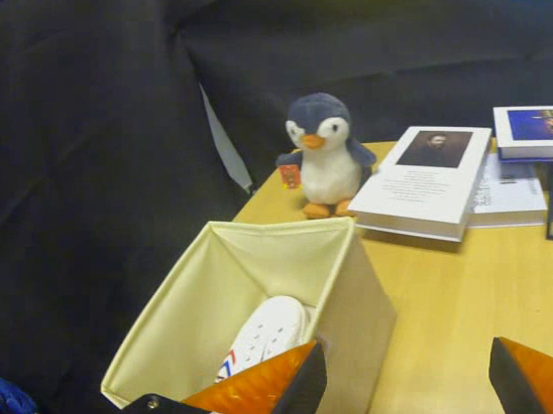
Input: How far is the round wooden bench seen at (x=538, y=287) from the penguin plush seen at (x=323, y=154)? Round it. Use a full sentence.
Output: The real-world distance between the round wooden bench seen at (x=538, y=287) and the penguin plush seen at (x=323, y=154) is approximately 38 cm.
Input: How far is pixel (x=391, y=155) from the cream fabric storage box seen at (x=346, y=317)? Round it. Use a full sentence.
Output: The real-world distance between pixel (x=391, y=155) and the cream fabric storage box seen at (x=346, y=317) is approximately 39 cm.
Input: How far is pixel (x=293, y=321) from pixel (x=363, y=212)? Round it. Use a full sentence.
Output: The real-world distance between pixel (x=293, y=321) and pixel (x=363, y=212) is approximately 20 cm.
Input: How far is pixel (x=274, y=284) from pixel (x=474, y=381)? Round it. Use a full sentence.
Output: The real-world distance between pixel (x=274, y=284) and pixel (x=474, y=381) is approximately 27 cm.
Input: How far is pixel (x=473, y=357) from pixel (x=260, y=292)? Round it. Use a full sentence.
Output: The real-world distance between pixel (x=473, y=357) and pixel (x=260, y=292) is approximately 29 cm.
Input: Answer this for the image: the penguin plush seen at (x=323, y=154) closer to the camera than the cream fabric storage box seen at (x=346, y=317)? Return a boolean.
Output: false
